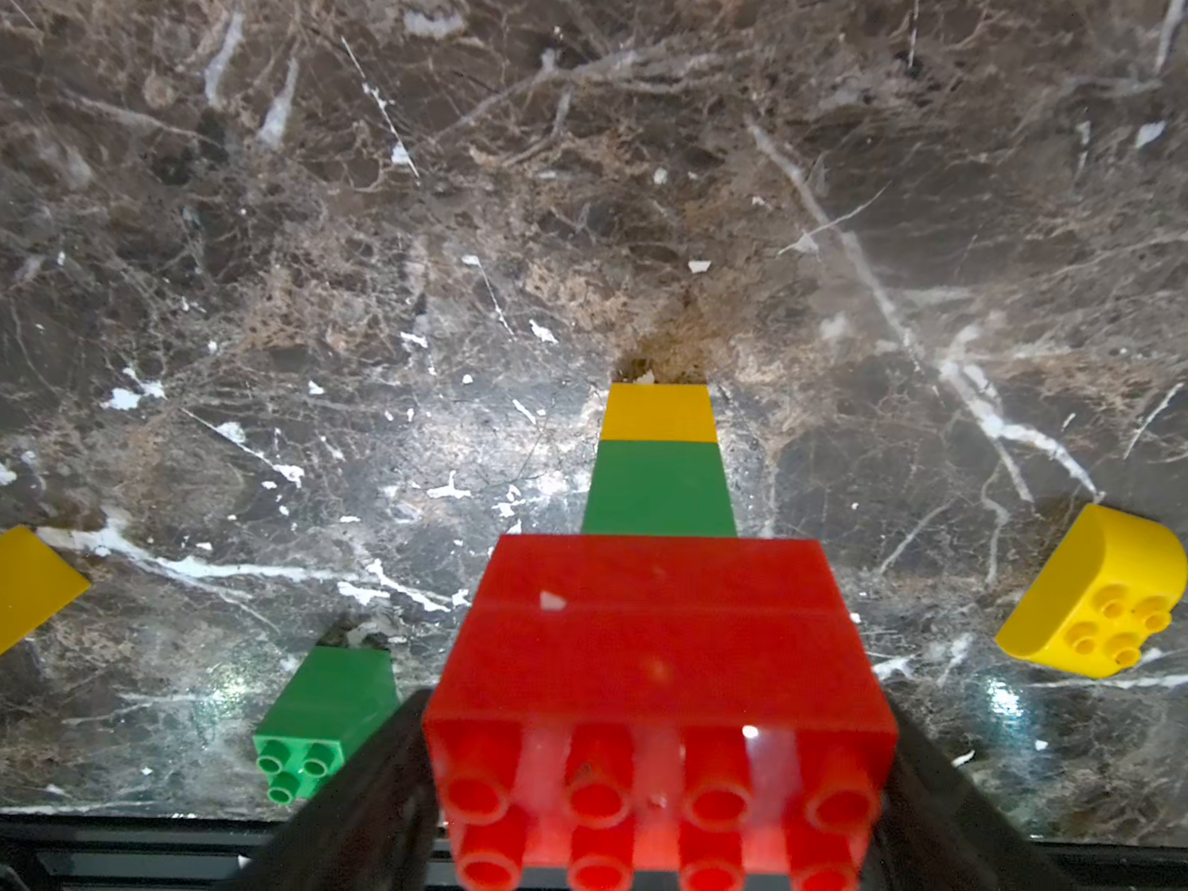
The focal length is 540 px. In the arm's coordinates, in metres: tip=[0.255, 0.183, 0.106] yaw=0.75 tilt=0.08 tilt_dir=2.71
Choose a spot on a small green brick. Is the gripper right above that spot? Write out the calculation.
Small green brick: at (657, 481)
Where the gripper would land: (650, 716)
Gap right in the image: about 0.001 m
Gap up in the image: about 0.021 m
Image right, in the arm's axes = (cos(yaw), sin(yaw)) = (cos(0.75), sin(0.75)) = (0.732, 0.682)
Image up, in the arm's axes = (-sin(yaw), cos(yaw)) = (-0.682, 0.732)
Move = gap right * image right + gap up * image up = 0.001 * (0.732, 0.682) + 0.021 * (-0.682, 0.732) = (-0.014, 0.016) m
Target = tip + move = (0.255, 0.183) + (-0.014, 0.016) = (0.241, 0.199) m
Distance to move = sqrt((-0.014)^2 + 0.016^2) = 0.021 m
Lined up (within 0.02 m)? 0.021 >= 0.02, so no
